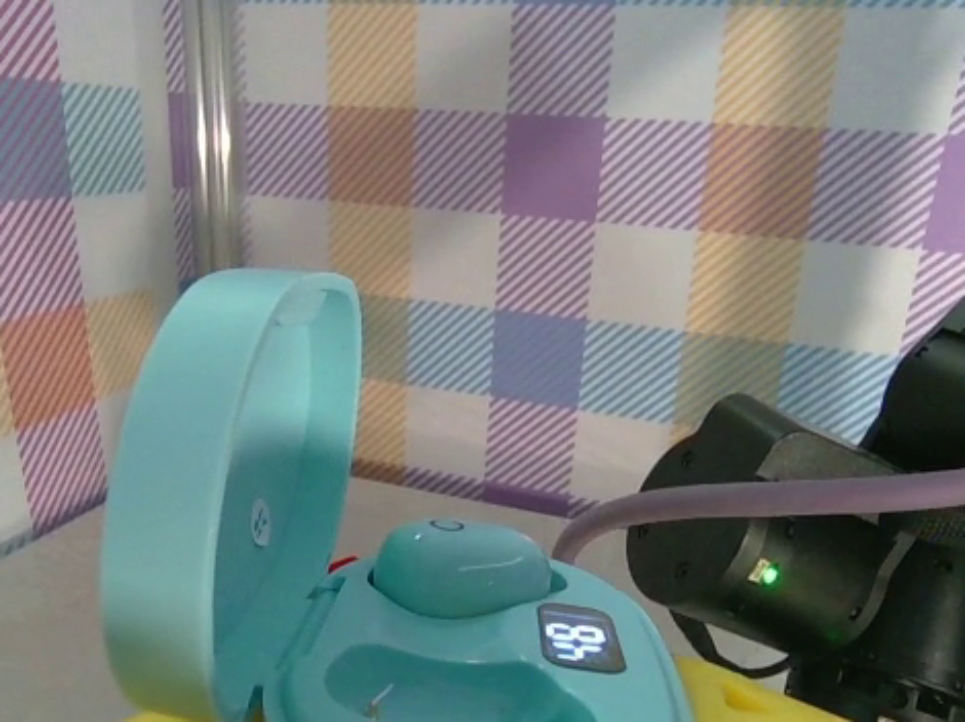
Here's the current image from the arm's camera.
**Question:** If I drew a straight line from the blue earbud at column 446, row 569 to the teal charging case at column 477, row 718, how long would it be? Report lengths in cm.
**Answer:** 1.9 centimeters

**Question:** What's the real length of the blue earbud, longest dimension? Report lengths in cm.
**Answer:** 2.0 centimeters

